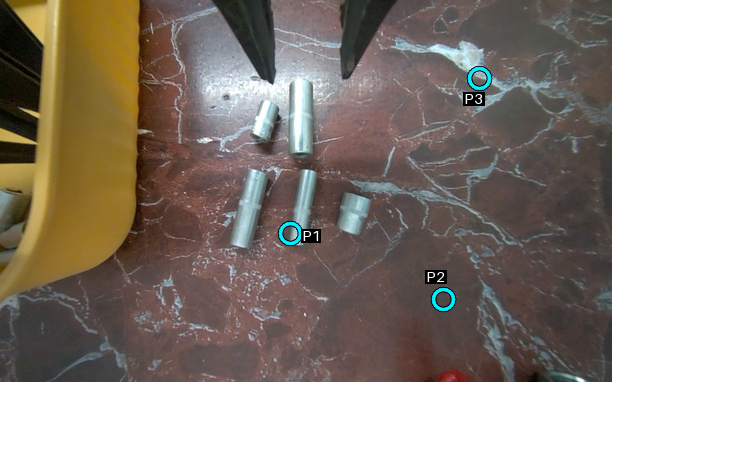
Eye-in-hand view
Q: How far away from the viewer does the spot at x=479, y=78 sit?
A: 15.6 cm from the camera.
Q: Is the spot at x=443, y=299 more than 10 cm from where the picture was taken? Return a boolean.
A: True
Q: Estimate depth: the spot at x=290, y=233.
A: It's about 14.2 cm away.
